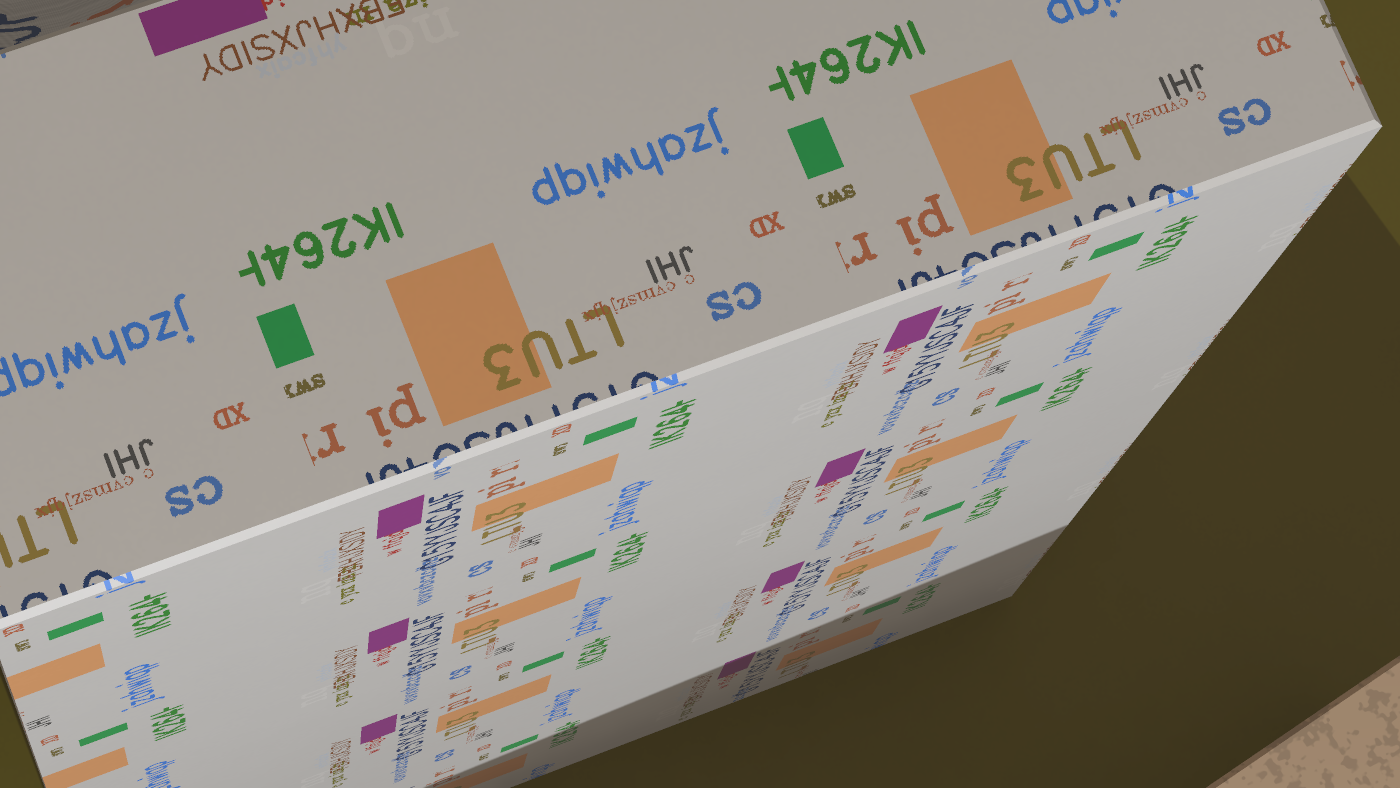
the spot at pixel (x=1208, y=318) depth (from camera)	475 mm
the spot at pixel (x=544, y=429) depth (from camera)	395 mm
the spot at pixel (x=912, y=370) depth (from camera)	437 mm
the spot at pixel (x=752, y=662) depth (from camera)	589 mm
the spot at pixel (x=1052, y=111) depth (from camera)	409 mm
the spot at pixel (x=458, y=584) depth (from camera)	450 mm
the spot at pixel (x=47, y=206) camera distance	396 mm
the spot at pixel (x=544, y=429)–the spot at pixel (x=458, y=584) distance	59 mm
